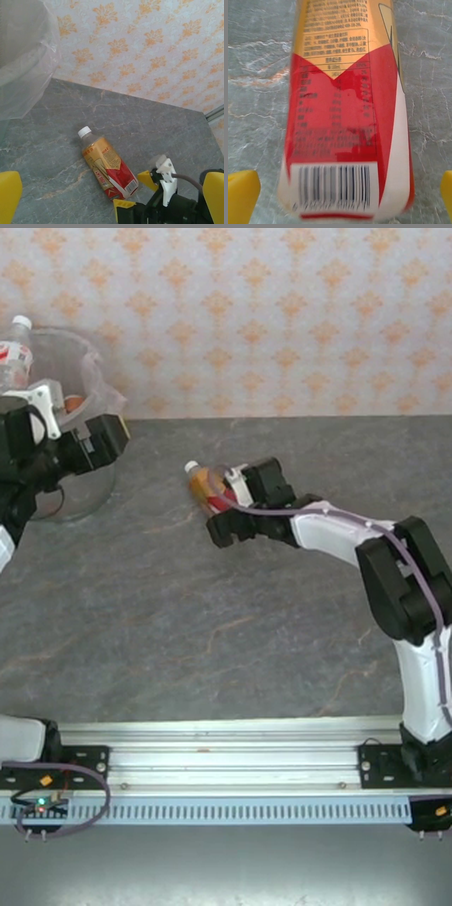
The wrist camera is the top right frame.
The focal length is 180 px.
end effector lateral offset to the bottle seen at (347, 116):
Left by 0.1 cm.
